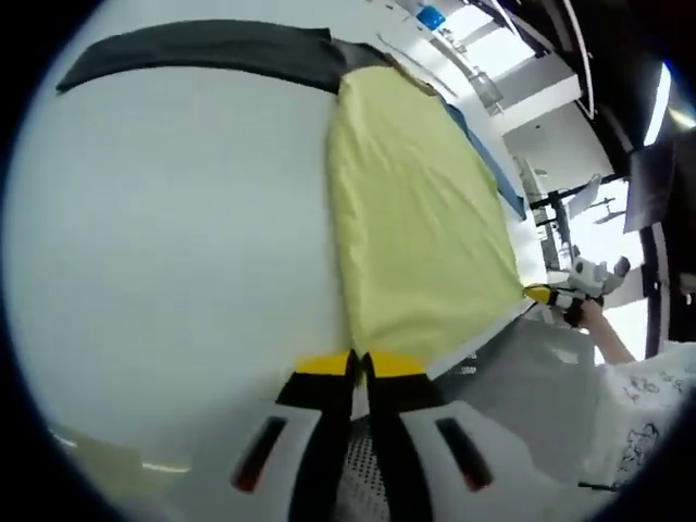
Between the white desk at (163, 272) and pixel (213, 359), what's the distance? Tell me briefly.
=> Roughly 1.9 inches in a straight line.
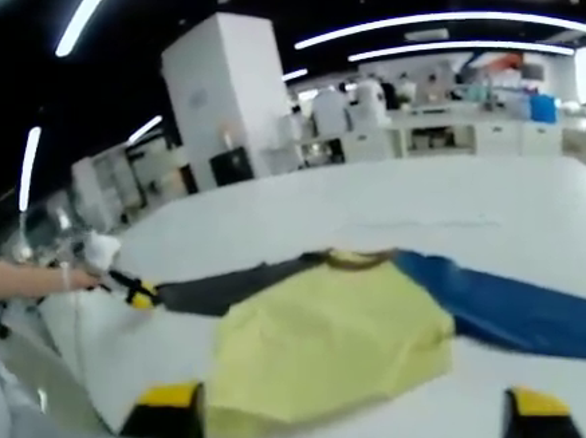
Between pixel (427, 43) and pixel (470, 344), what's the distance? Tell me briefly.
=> Roughly 269.9 inches in a straight line.
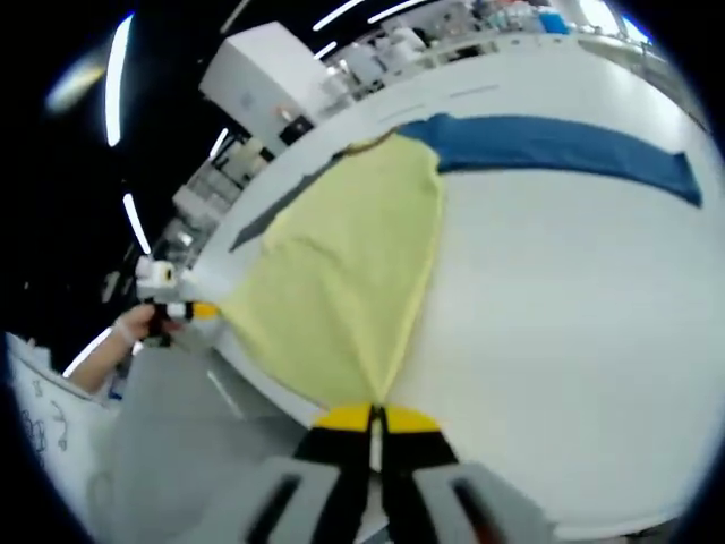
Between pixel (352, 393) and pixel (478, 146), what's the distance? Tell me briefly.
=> Roughly 10.6 inches in a straight line.
